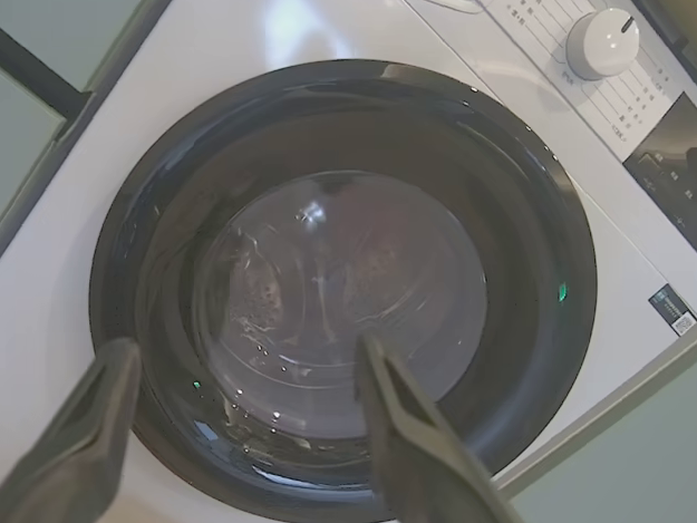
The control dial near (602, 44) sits 19.2 inches from the camera.
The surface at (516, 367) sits 22.5 inches from the camera.
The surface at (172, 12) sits 17.4 inches from the camera.
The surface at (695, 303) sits 23.7 inches from the camera.
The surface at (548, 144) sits 20.4 inches from the camera.
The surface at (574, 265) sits 21.0 inches from the camera.
